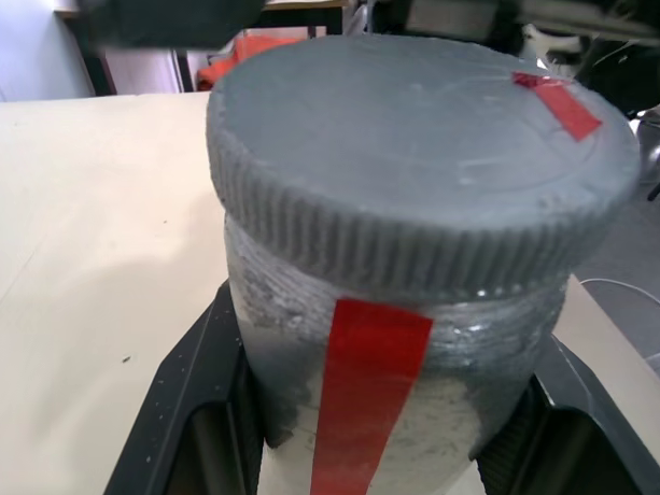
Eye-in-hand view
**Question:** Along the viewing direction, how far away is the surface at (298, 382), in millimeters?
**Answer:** 57 mm

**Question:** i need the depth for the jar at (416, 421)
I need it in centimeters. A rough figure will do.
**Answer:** 6 cm

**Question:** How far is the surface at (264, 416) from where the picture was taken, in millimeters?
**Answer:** 69 mm

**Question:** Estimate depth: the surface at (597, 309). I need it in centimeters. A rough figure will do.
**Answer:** 26 cm

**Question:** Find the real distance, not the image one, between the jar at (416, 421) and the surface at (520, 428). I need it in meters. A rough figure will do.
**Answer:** 0.02 m

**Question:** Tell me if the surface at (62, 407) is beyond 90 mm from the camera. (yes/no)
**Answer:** yes

